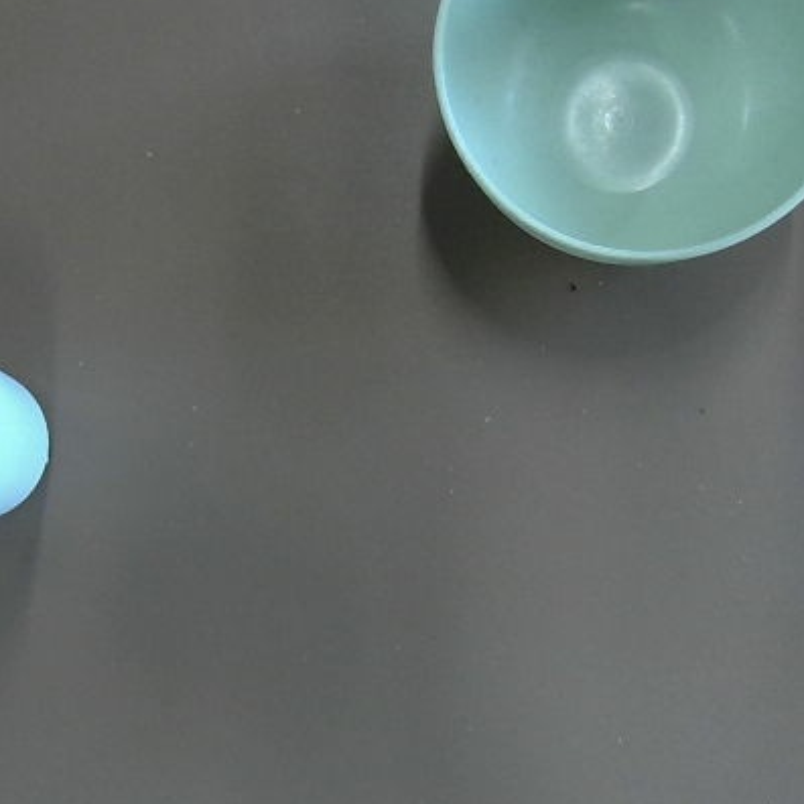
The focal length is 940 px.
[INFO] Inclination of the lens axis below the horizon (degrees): 82
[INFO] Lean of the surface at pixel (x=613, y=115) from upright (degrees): 89
